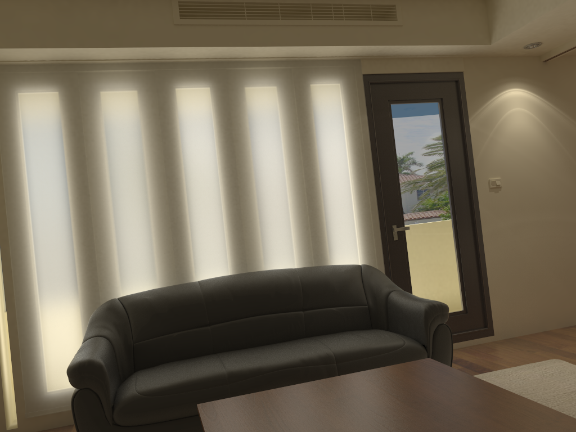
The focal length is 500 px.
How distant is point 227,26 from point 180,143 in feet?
3.08

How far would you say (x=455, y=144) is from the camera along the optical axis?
453cm

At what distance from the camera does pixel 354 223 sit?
4185mm

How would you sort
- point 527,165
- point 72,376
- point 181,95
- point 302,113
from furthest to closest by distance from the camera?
point 527,165
point 302,113
point 181,95
point 72,376

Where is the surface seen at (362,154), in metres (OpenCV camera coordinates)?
(0.63, -0.52, 4.23)

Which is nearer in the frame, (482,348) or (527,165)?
(482,348)

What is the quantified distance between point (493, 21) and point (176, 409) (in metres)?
3.90

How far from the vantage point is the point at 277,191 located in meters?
4.02

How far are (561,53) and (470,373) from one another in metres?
3.05

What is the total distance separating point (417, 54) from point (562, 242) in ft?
7.48

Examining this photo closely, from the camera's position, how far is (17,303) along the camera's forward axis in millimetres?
3478

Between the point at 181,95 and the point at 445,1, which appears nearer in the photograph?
the point at 181,95

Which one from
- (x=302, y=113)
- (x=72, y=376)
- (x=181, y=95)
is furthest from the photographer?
(x=302, y=113)

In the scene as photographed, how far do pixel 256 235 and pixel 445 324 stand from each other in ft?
5.13

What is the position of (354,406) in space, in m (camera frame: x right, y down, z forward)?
(0.27, 0.77, 2.01)

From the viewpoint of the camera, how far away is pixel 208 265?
3.84m

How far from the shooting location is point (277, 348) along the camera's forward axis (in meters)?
3.18

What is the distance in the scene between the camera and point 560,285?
4737 mm

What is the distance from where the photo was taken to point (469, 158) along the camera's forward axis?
14.9 ft

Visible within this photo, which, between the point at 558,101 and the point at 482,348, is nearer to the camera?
the point at 482,348

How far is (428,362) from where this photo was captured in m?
2.49

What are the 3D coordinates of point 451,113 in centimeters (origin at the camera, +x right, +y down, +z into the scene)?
(149, -93, 454)

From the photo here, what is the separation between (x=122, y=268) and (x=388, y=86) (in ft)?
8.83
